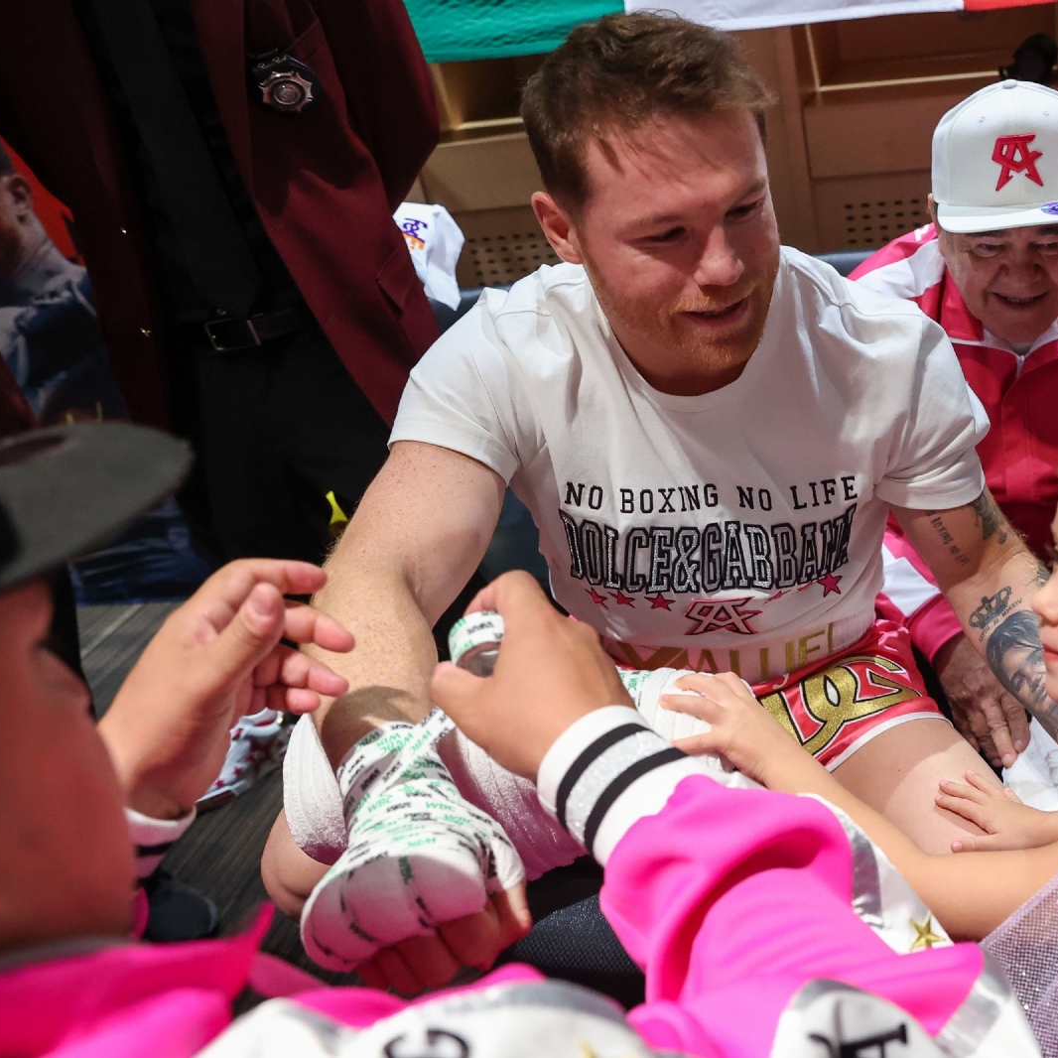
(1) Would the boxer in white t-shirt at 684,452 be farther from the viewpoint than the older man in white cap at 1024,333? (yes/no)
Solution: No.
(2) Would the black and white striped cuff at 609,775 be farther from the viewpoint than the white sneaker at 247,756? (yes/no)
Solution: No.
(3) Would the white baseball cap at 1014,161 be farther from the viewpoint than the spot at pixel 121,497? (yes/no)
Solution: Yes.
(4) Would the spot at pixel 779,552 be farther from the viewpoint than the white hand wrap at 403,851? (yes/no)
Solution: Yes.
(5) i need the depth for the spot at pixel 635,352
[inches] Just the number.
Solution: 64.6
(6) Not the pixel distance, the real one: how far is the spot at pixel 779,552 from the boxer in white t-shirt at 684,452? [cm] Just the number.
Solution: 13.0
